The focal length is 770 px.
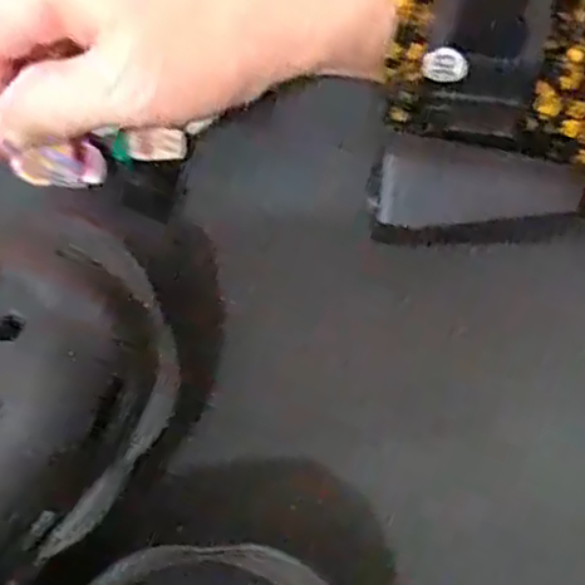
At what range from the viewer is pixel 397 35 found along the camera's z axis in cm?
24.5

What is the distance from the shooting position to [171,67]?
245 mm

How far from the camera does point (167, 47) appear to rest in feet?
0.79

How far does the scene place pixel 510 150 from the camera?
0.25 metres

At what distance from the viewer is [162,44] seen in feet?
0.79

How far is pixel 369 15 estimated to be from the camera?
246mm

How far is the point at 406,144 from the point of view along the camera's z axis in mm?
255

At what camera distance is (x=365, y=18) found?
246 mm
